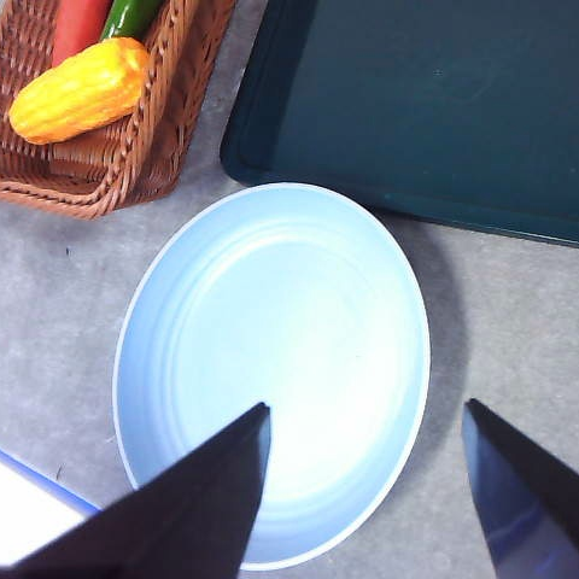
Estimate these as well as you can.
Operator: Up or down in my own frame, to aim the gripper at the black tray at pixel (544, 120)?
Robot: up
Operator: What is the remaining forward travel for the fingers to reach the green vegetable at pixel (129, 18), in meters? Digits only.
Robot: 0.320
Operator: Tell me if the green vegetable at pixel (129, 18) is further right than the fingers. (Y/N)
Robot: N.
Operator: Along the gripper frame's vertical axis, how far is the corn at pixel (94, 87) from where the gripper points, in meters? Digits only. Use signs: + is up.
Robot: 0.065
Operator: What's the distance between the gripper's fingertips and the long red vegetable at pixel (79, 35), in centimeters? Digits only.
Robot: 39.5
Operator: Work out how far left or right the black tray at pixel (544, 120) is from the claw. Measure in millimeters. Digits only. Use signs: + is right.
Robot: 87
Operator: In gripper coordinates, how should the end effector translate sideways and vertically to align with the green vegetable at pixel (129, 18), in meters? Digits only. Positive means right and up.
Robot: -0.165, 0.109
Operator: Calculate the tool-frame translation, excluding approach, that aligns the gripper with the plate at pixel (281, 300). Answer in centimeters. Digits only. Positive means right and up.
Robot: -5.0, -5.0
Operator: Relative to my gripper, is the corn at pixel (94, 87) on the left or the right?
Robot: left
